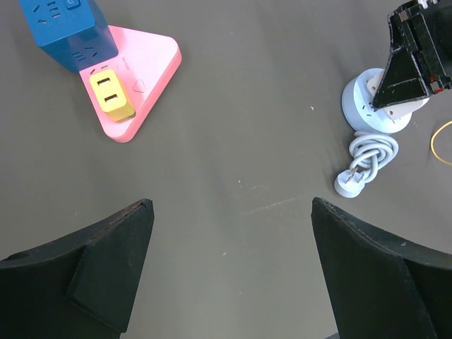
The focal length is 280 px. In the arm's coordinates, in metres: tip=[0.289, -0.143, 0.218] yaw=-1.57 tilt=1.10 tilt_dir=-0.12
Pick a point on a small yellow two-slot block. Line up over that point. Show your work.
Small yellow two-slot block: at (112, 94)
Spot straight below the gripper: (196, 219)
Error right in the image: about -0.092 m
Error up in the image: about 0.115 m
Image right, in the arm's axes = (cos(yaw), sin(yaw)) = (cos(-1.57), sin(-1.57)) = (0.001, -1.000)
Image up, in the arm's axes = (-sin(yaw), cos(yaw)) = (1.000, 0.001)
Move = error right * image right + error up * image up = -0.092 * (0.001, -1.000) + 0.115 * (1.000, 0.001) = (0.115, 0.092) m
New position = tip + move = (0.289, -0.143) + (0.115, 0.092) = (0.404, -0.051) m
Distance to move = sqrt(0.115^2 + 0.092^2) = 0.147 m
Lined up before moving (within 0.02 m)? 0.147 >= 0.02, so no
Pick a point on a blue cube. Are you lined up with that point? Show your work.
Blue cube: at (68, 28)
Spot straight below the gripper: (196, 219)
Error right in the image: about -0.134 m
Error up in the image: about 0.170 m
Image right, in the arm's axes = (cos(yaw), sin(yaw)) = (cos(-1.57), sin(-1.57)) = (0.001, -1.000)
Image up, in the arm's axes = (-sin(yaw), cos(yaw)) = (1.000, 0.001)
Move = error right * image right + error up * image up = -0.134 * (0.001, -1.000) + 0.170 * (1.000, 0.001) = (0.170, 0.134) m
New position = tip + move = (0.289, -0.143) + (0.170, 0.134) = (0.459, -0.009) m
Distance to move = sqrt(0.170^2 + 0.134^2) = 0.216 m
Lined up (within 0.02 m)? 0.216 >= 0.02, so no
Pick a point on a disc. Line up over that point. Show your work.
Disc: at (363, 113)
Spot straight below the gripper: (196, 219)
Error right in the image: about 0.226 m
Error up in the image: about 0.147 m
Image right, in the arm's axes = (cos(yaw), sin(yaw)) = (cos(-1.57), sin(-1.57)) = (0.001, -1.000)
Image up, in the arm's axes = (-sin(yaw), cos(yaw)) = (1.000, 0.001)
Move = error right * image right + error up * image up = 0.226 * (0.001, -1.000) + 0.147 * (1.000, 0.001) = (0.147, -0.226) m
New position = tip + move = (0.289, -0.143) + (0.147, -0.226) = (0.436, -0.369) m
Distance to move = sqrt(0.147^2 + (-0.226)^2) = 0.270 m
Lined up before moving (within 0.02 m)? 0.270 >= 0.02, so no
